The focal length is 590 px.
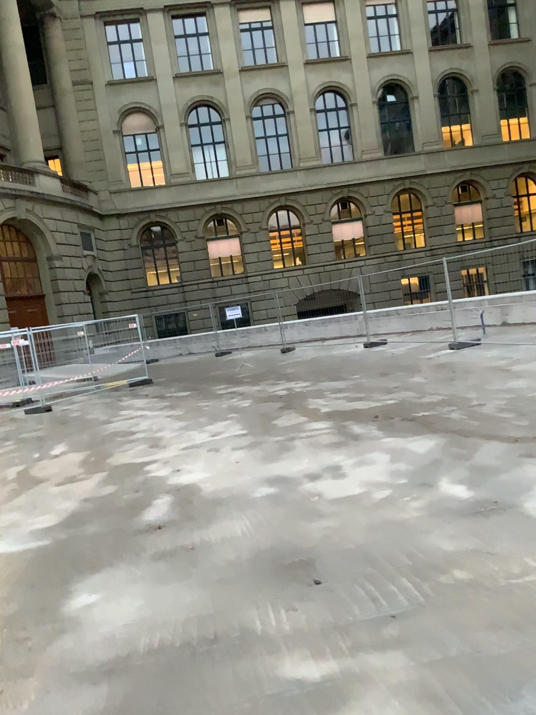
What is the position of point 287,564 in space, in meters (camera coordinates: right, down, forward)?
(0.12, 1.22, 3.37)

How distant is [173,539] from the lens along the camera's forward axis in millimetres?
4008

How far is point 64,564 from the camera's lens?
3834 millimetres

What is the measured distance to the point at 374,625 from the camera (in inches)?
102

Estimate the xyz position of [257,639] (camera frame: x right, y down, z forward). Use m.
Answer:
(-0.04, 1.28, 2.62)

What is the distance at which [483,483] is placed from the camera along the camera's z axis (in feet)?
13.6

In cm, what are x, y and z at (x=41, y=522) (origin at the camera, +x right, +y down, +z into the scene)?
(-178, 137, 470)

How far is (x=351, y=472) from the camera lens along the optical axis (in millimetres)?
4883

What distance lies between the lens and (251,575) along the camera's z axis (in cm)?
329

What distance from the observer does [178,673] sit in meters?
2.45

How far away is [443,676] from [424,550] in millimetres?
1114

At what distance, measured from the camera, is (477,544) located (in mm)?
3230

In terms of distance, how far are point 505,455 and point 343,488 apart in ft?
4.40

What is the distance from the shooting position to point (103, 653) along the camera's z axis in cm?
269
